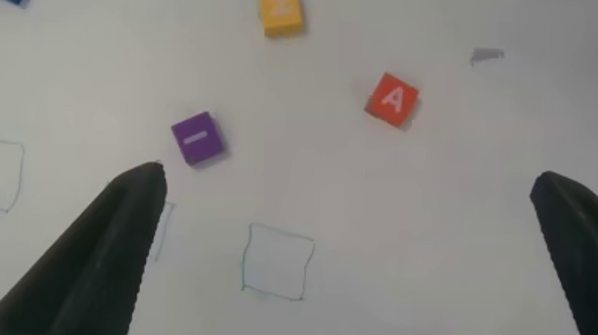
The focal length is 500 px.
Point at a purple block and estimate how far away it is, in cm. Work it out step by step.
Position in the image: (196, 131)
Endpoints: (190, 119), (206, 159)
Apparent size = √((206 - 190)² + (159 - 119)²) = 43 px
Real size ≈ 3.1 cm
Depth = focal length × real size / apparent size = 500 × 3.1 / 43 = 36.0 cm
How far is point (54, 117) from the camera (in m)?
0.373
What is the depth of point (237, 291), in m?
0.371
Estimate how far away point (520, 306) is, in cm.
38.5
